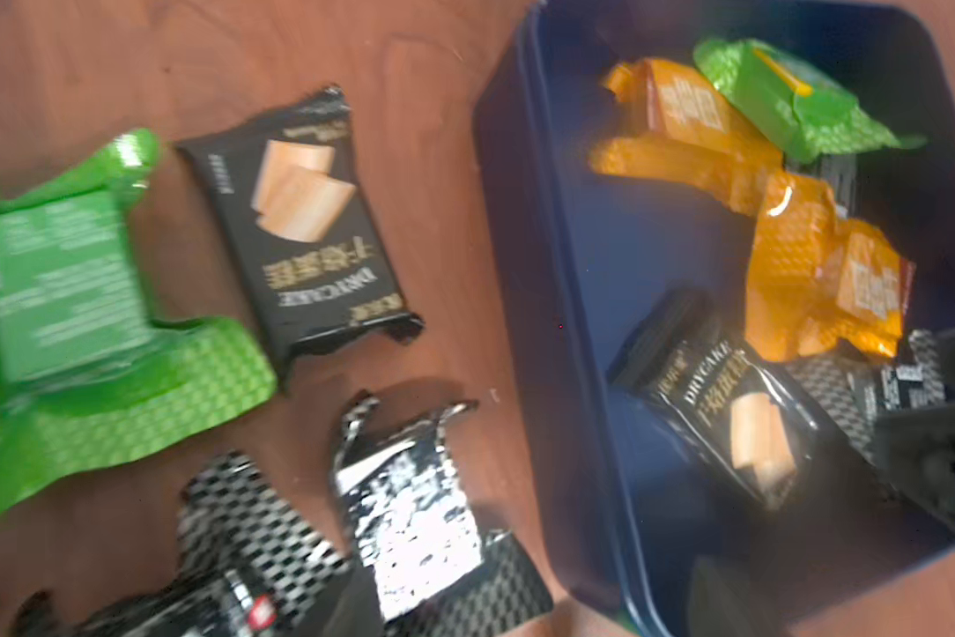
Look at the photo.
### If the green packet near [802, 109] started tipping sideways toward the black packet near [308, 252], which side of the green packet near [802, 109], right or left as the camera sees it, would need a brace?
left

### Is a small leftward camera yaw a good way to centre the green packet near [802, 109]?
no

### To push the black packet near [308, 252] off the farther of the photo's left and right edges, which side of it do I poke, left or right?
left

